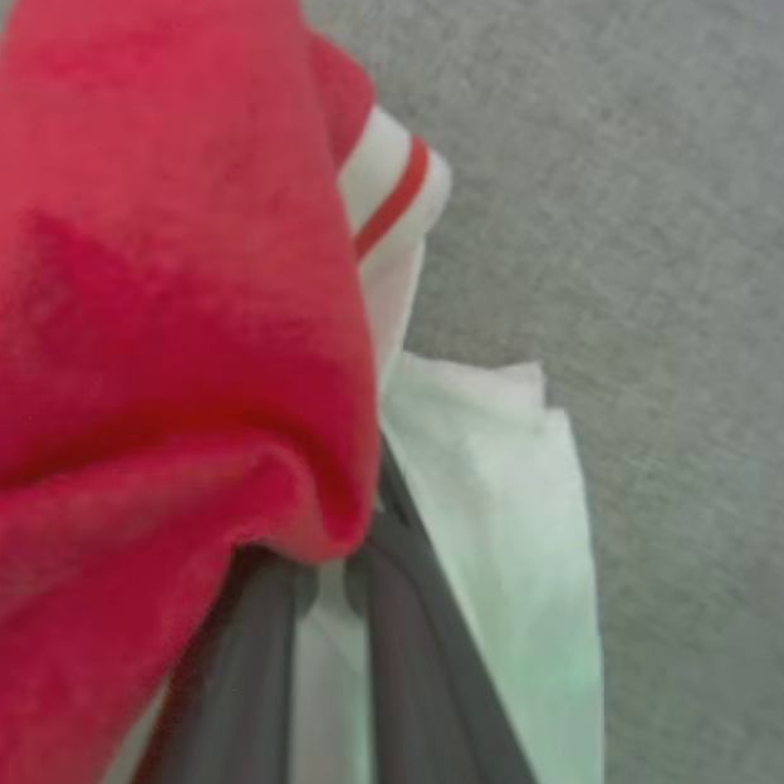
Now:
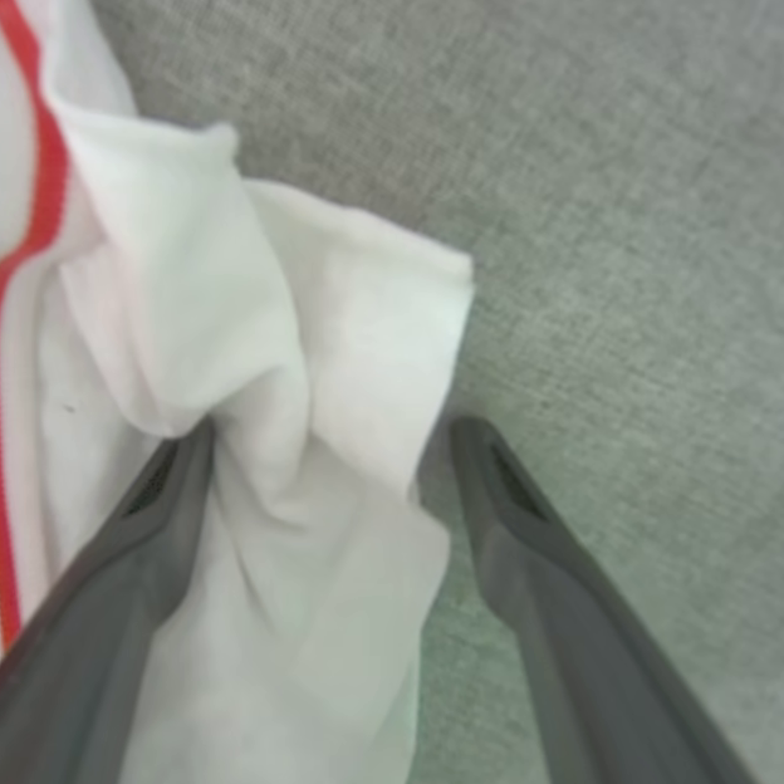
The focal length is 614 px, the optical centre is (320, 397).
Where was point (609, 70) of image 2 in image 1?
[667, 193]
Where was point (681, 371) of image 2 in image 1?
[751, 438]
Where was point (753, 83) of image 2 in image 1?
[772, 205]
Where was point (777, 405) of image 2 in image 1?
out of view
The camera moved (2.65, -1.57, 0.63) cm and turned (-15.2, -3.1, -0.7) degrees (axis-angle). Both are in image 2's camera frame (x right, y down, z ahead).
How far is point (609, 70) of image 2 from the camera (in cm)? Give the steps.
In image 1: (667, 193)
Lens distortion: small
With the camera's turn undone = (667, 193) rotated by (15.2, 3.1, 0.7) degrees = (770, -17)
Parallax in x = 770 − 609 = 161 px
Pixels from centre = 770 − 320 = 450 px
Depth = (focal length × move right − pixels from centre × move ahead) / parallax = (614 × 2.65 − 450 × 0.63) / 161 = (1627.1 − 283.5) / 161 = 1343.6 / 161 = 8.3 cm
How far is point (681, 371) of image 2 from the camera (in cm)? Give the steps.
In image 1: (751, 438)
Lens distortion: small
With the camera's turn undone = (751, 438) rotated by (15.2, 3.1, 0.7) degrees = (811, 278)
Parallax in x = 811 − 681 = 130 px
Pixels from centre = 811 − 320 = 491 px
Depth = (focal length × move right − pixels from centre × move ahead) / parallax = (614 × 2.65 − 491 × 0.63) / 130 = (1627.1 − 309.33) / 130 = 1317.77 / 130 = 10.1 cm
